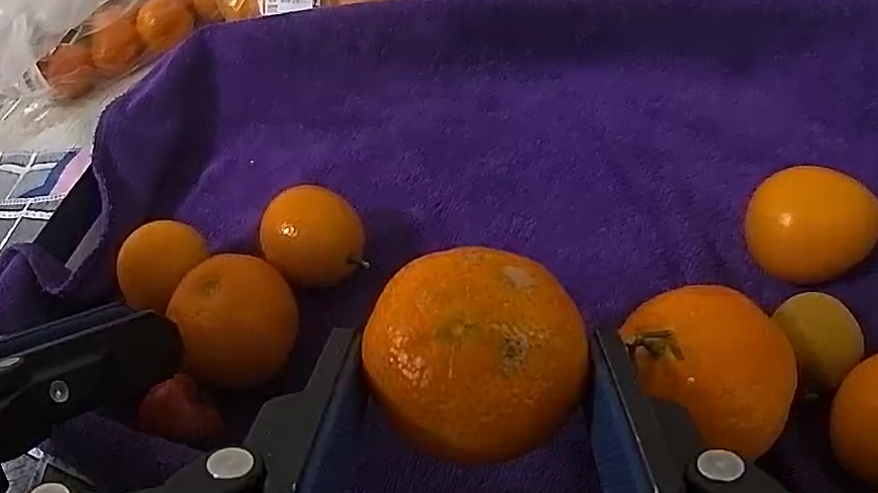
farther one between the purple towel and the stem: The purple towel.
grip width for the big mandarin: 4 centimeters.
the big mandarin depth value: 10 centimeters.
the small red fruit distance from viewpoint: 15 centimeters.
